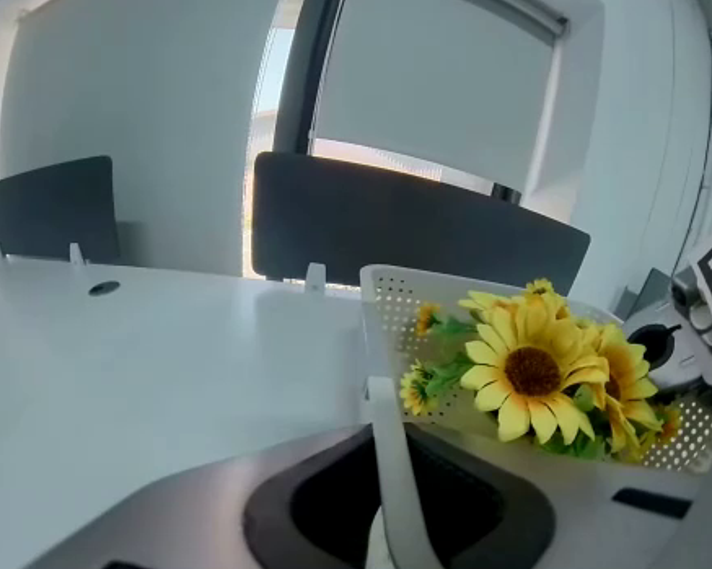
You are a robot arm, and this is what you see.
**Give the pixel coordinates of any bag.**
Not in view.

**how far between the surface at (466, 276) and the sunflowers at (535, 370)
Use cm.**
40.3 cm.

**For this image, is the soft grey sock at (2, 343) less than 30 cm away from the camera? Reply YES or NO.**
Not in the image.

